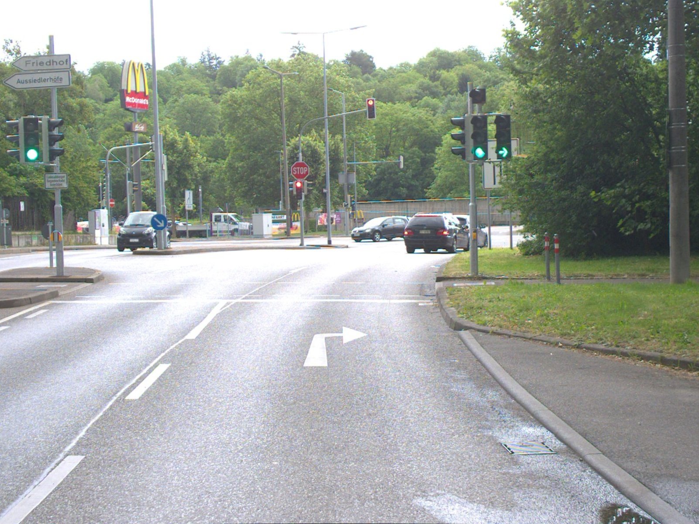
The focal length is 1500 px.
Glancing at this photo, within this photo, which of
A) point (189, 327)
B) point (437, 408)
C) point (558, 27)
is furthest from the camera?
point (558, 27)

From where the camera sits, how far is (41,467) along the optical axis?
9.51m

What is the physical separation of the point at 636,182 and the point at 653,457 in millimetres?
28428

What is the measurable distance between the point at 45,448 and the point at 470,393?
4651mm

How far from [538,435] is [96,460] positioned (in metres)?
3.29

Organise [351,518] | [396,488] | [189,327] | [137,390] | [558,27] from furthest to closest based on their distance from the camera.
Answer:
[558,27], [189,327], [137,390], [396,488], [351,518]

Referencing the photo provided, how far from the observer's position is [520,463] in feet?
32.7

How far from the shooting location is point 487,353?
1647cm

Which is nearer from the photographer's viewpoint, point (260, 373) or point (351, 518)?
point (351, 518)

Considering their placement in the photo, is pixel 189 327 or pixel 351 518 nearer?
pixel 351 518

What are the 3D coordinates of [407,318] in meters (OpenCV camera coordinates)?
(0.85, 0.82, 22.00)

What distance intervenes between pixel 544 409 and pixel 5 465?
4513mm

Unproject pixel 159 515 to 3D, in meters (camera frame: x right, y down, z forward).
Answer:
(-1.02, 1.35, 8.03)

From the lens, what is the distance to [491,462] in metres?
9.93

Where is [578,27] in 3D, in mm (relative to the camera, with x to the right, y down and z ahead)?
(5482, -5588, 35898)

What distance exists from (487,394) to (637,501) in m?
4.95

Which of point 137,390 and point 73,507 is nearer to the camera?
point 73,507

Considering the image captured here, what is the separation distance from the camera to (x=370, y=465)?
9860 millimetres

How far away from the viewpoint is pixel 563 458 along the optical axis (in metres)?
10.1

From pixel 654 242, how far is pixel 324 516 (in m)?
33.0

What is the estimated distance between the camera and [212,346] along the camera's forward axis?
17899mm

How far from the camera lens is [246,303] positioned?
82.8 ft

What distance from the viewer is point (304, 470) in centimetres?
945
